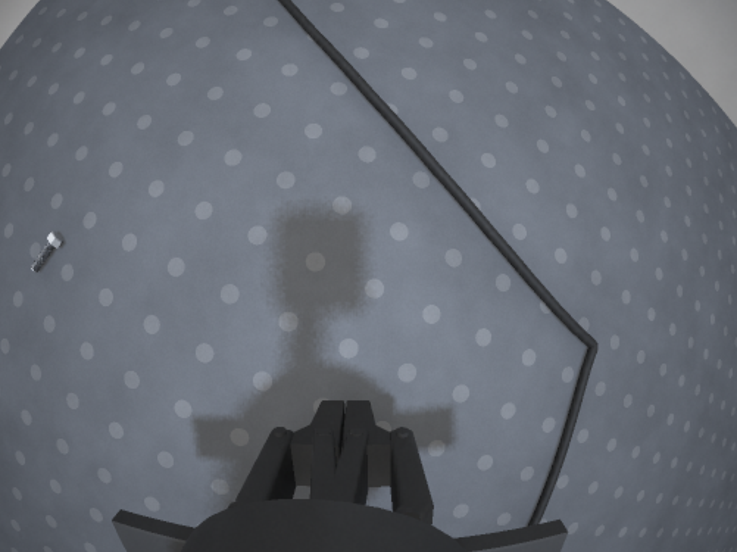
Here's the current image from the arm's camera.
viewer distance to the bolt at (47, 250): 5.2 inches
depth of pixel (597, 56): 7.9 inches
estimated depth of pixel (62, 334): 5.2 inches
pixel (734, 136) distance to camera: 9.2 inches
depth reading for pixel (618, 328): 6.9 inches
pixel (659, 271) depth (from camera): 7.3 inches
